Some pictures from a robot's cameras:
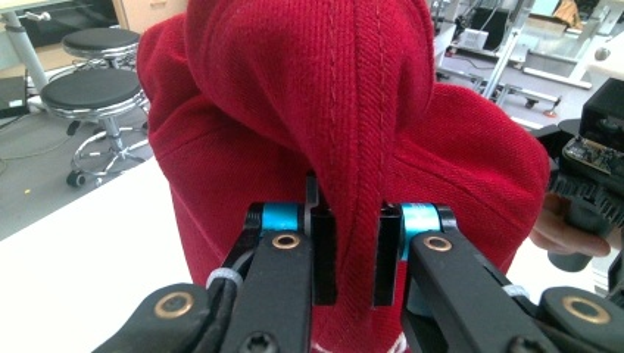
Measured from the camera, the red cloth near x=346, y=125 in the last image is 75 millimetres away.
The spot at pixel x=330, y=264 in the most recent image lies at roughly 85 millimetres from the camera.
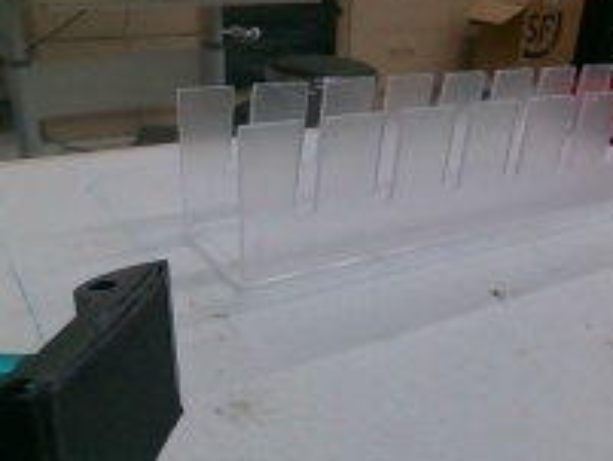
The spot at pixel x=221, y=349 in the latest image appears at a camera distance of 234 millimetres.
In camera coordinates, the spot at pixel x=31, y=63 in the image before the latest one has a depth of 1468 millimetres.
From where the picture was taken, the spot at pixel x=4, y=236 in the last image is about 314 millimetres away.
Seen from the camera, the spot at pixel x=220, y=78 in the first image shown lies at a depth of 91 millimetres.
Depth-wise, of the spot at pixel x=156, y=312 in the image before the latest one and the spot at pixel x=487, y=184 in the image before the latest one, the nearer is the spot at pixel x=156, y=312 in the image before the latest one.
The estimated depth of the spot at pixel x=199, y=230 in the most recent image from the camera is 323 millimetres.
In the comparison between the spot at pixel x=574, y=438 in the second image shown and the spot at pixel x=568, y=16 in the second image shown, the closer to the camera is the spot at pixel x=574, y=438 in the second image shown.
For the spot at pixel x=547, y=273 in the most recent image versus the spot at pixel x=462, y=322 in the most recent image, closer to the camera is the spot at pixel x=462, y=322 in the most recent image.
